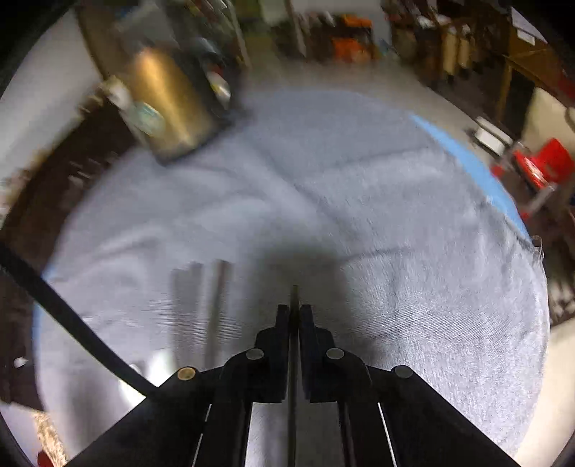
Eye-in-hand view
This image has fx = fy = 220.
> Along the viewing direction, how far away is the spot at (x=402, y=192)? Tell me briefly.
It's roughly 0.210 m from the lens.
> distance from camera to the spot at (x=346, y=110)? Tell me briefly.
It's 0.324 m away.
> Depth to the spot at (x=465, y=152), please. Tell me briefly.
Roughly 0.234 m.
> Depth check: is the spot at (x=200, y=93) in front of the spot at (x=107, y=278) from the camera's point of view?
no
> Which object, the spot at (x=230, y=417) or the spot at (x=156, y=328), has more distance to the camera? Tell me briefly.
The farther one is the spot at (x=156, y=328).
